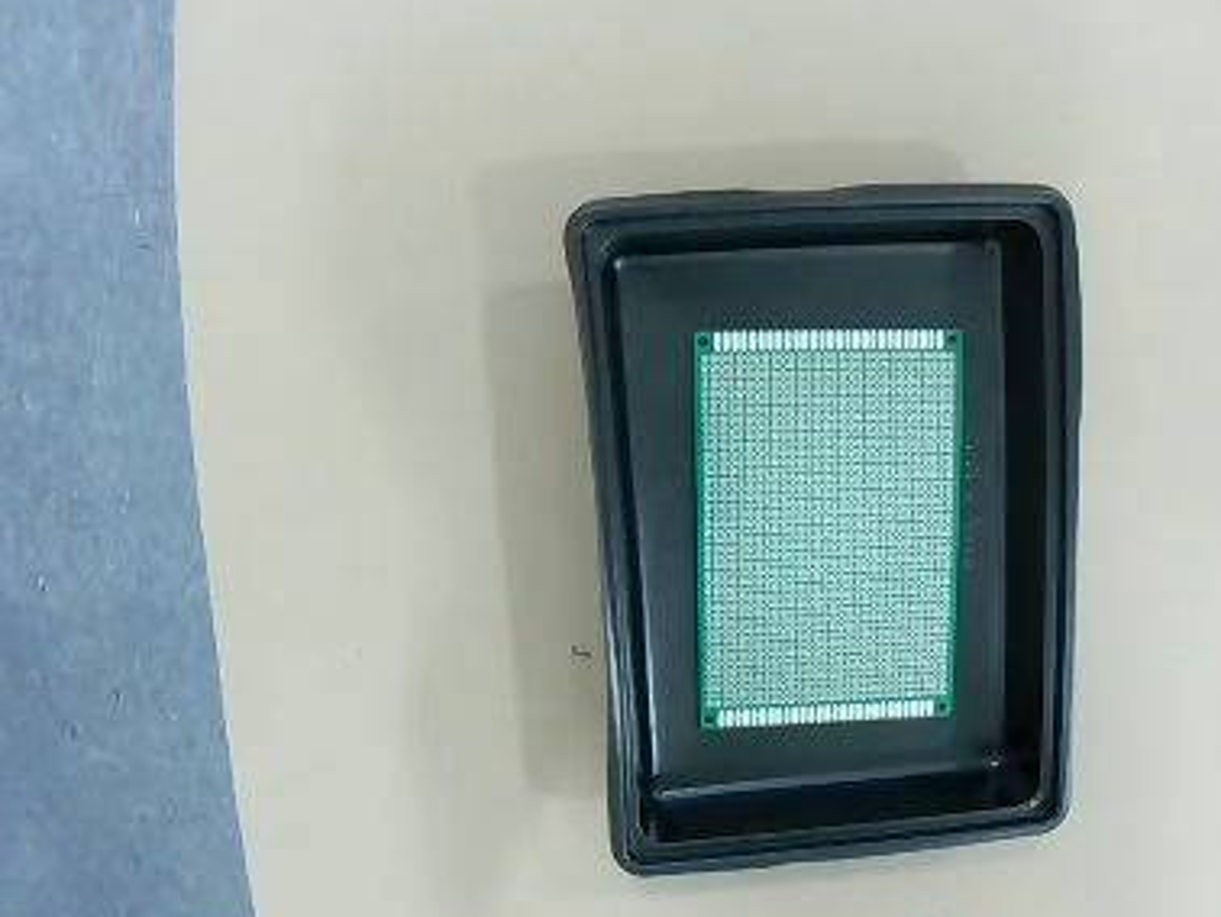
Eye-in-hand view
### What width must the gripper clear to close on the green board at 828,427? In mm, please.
79mm

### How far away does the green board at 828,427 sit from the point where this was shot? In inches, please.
13.0in

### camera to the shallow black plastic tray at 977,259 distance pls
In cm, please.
31.5cm

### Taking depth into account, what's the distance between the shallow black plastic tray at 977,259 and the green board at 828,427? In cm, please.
6.7cm

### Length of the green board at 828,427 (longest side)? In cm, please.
11.8cm

